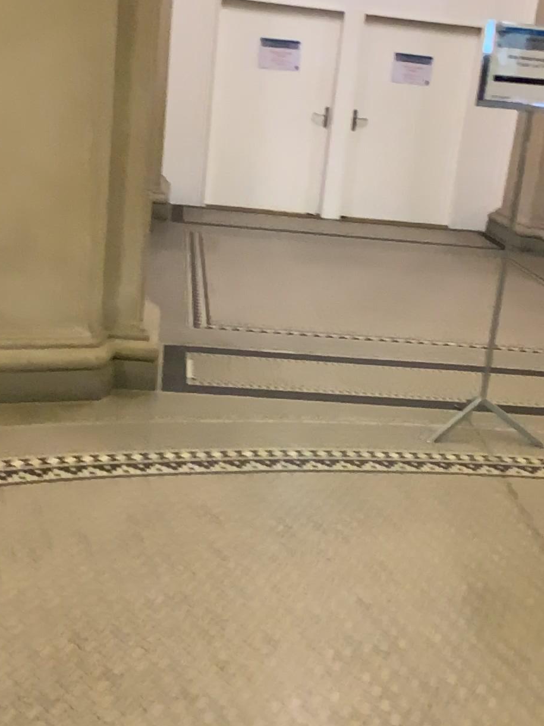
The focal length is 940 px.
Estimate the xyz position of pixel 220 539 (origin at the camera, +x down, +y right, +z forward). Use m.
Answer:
(0.57, -0.16, 3.08)

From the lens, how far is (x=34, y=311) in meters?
4.03

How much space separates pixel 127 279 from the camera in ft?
14.2

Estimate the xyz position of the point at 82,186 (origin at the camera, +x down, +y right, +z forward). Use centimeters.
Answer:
(-74, -80, 396)

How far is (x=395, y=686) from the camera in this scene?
244cm

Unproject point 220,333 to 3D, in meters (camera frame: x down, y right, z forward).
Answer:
(-0.15, -0.27, 4.97)

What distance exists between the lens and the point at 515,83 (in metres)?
3.78

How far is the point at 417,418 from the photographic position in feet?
14.1

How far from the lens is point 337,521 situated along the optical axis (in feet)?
10.8

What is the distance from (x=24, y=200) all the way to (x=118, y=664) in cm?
212

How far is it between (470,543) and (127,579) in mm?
1178

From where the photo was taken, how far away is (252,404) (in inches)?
168

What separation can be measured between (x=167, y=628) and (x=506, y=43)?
2.64m

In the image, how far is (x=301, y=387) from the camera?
4.54 m

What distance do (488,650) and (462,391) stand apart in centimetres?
216

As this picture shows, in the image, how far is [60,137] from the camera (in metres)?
3.83
